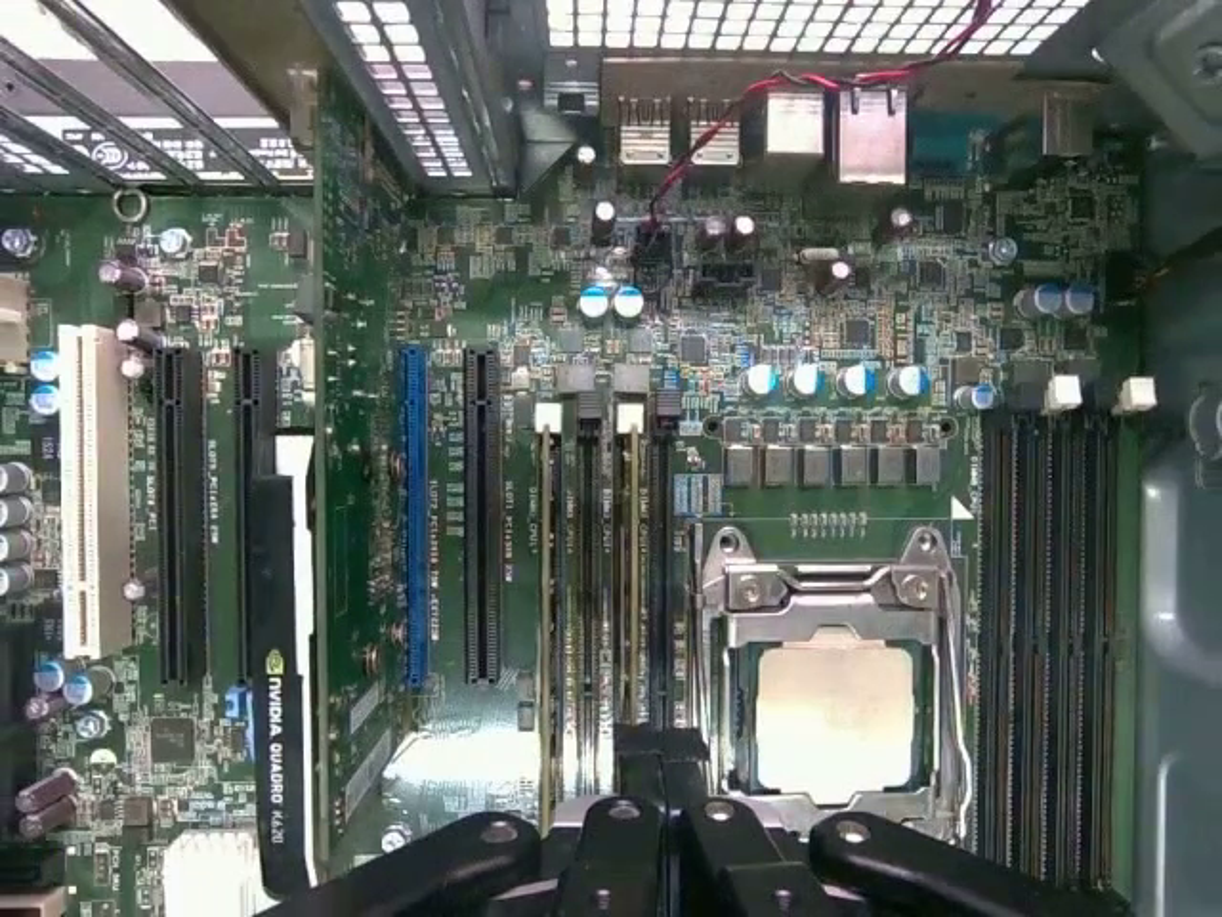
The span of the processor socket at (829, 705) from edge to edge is 44 millimetres.
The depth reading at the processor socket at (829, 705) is 205 millimetres.
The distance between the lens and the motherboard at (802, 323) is 210 millimetres.
